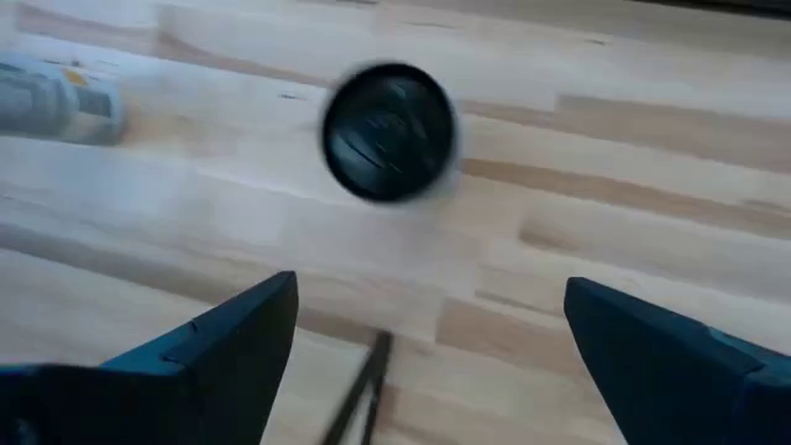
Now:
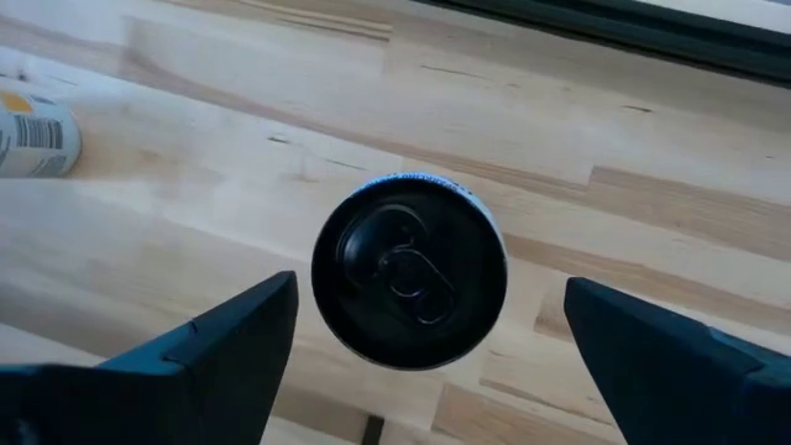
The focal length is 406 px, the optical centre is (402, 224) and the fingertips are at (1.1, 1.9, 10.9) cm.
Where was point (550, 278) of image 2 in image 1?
[529, 197]
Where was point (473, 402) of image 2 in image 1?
[471, 313]
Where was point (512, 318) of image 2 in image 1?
[499, 234]
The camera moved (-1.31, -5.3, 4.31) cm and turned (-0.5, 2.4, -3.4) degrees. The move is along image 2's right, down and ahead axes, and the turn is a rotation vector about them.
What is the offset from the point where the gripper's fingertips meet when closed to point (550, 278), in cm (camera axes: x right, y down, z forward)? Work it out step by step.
Match in image 1: (529, 197)
Lens distortion: small
Without the rotation = (529, 197) rotated by (0.5, -2.4, 3.4) degrees = (512, 201)
Parallax in y = 201 - 278 = -77 px
Pixels from centre = 201 - 224 = -23 px
Depth = (focal length * move down - pixels from centre * move ahead) / parallax = (406 * (-5.3) - (-23) * 4.31) / (-77) = (-2151.8 - (-99.13)) / (-77) = -2052.67 / (-77) = 26.7 cm
Right of the camera = (x - centre x) * depth / focal length = (550 - 402) * 26.7 / 406 = 9.7 cm
Down from the camera = (y - centre y) * depth / focal length = (278 - 224) * 26.7 / 406 = 3.6 cm
From the fingertips = (right, down, depth) - fingertips = (9.7, 3.6, 26.7) - (1.1, 1.9, 10.9) = (8.6, 1.7, 15.8) cm
Between the fingers? no
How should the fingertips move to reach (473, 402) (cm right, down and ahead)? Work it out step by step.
Match in image 1: (471, 313)
Lens distortion: small
Without the rotation = (471, 313) rotated by (0.5, -2.4, 3.4) degrees = (448, 312)
Parallax in y = 312 - 402 = -90 px
Pixels from centre = 312 - 224 = 88 px
Depth = (focal length * move down - pixels from centre * move ahead) / parallax = (406 * (-5.3) - 88 * 4.31) / (-90) = (-2151.8 - 379.28) / (-90) = -2531.08 / (-90) = 28.1 cm
Right of the camera = (x - centre x) * depth / focal length = (473 - 402) * 28.1 / 406 = 4.9 cm
Down from the camera = (y - centre y) * depth / focal length = (402 - 224) * 28.1 / 406 = 12.3 cm
From the fingertips = (right, down, depth) - fingertips = (4.9, 12.3, 28.1) - (1.1, 1.9, 10.9) = (3.8, 10.4, 17.2) cm
Between the fingers? no
